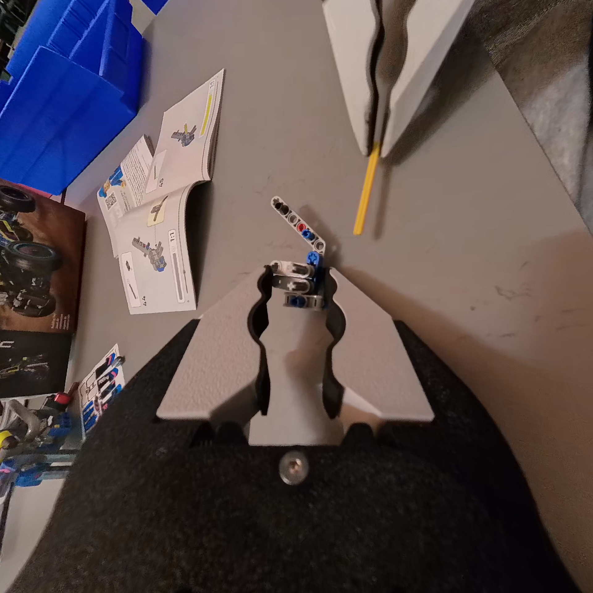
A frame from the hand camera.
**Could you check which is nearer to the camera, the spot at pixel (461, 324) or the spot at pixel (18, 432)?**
the spot at pixel (461, 324)

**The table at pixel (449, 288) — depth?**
12.0cm

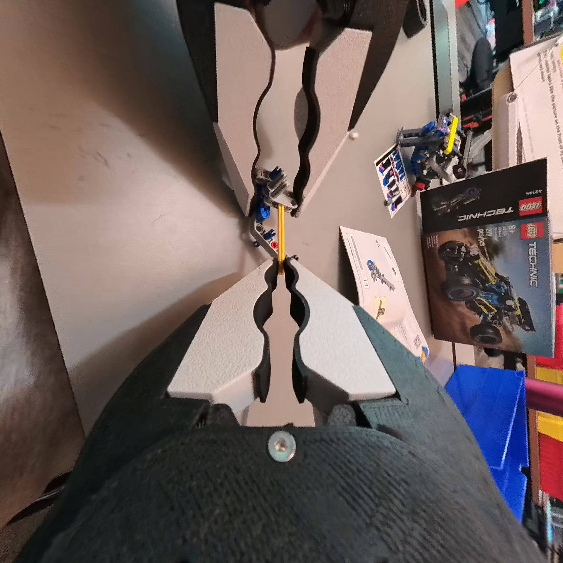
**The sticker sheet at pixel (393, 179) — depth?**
33.1cm

